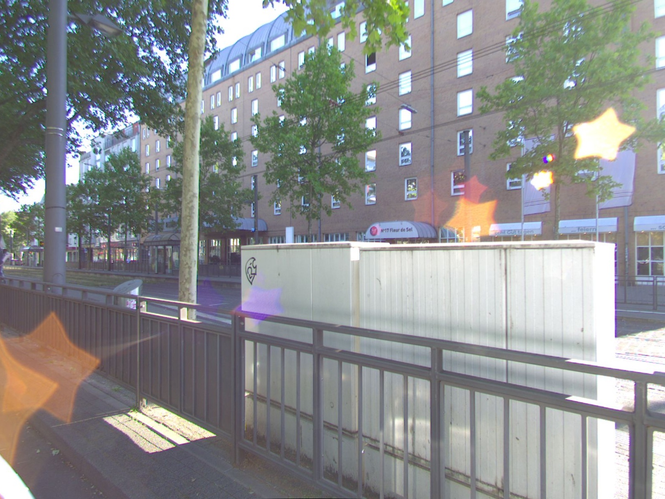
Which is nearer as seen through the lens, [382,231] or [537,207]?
[537,207]

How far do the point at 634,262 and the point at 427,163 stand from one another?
14294 mm

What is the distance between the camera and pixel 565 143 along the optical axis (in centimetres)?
1480

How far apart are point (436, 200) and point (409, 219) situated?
2.61 m

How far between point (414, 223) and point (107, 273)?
1096 inches

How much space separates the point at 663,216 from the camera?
22.7 meters

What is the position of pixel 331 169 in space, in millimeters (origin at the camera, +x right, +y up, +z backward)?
(-96, 3654, -19530)

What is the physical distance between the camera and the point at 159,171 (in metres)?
60.0

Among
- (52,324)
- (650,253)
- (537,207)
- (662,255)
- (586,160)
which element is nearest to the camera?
(52,324)

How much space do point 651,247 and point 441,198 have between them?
12.5 meters

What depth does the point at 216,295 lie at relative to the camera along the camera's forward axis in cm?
1792

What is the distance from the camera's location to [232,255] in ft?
150

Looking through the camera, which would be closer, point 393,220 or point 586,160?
point 586,160

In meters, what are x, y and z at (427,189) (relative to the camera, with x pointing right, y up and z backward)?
(7.15, 4.37, -31.56)

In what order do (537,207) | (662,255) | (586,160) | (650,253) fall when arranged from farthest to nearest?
(650,253) → (662,255) → (537,207) → (586,160)

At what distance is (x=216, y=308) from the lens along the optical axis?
13.1 metres

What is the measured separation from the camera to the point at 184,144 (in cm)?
416

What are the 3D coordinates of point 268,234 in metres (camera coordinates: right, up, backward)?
(-6.82, 1.52, -43.67)

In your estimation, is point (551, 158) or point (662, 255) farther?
point (662, 255)

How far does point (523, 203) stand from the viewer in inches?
1070

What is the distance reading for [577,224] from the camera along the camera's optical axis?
81.9ft

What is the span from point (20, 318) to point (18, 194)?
1664 inches

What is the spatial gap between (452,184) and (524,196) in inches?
323
